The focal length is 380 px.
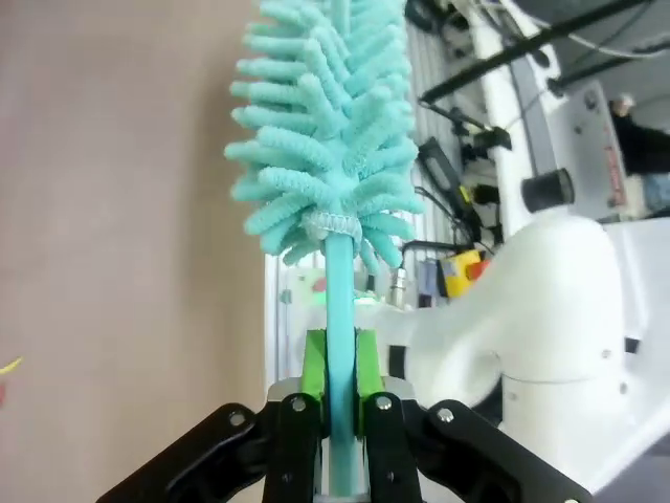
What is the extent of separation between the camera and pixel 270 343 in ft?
1.615

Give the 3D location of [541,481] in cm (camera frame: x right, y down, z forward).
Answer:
(4.8, 5.2, 6.8)

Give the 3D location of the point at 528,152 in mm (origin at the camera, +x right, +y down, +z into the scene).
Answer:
(451, -245, 791)

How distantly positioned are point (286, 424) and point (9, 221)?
297mm

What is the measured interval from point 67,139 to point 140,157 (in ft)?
0.239

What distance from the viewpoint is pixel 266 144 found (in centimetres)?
12.3

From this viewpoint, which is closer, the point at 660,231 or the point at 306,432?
the point at 306,432

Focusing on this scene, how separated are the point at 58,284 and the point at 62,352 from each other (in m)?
0.056

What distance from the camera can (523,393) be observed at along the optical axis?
0.278 m

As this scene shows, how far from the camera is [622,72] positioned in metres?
1.671

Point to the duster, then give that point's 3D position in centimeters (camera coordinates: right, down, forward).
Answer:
(330, 116), at (-0.2, -4.9, 12.7)

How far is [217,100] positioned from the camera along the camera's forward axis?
0.352 metres

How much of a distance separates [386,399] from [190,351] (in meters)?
0.250

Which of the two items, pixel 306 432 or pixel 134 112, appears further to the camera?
pixel 134 112

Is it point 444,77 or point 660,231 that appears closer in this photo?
point 660,231

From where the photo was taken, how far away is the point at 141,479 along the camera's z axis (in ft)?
0.231

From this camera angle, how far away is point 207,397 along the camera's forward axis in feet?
1.026

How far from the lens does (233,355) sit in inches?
13.13
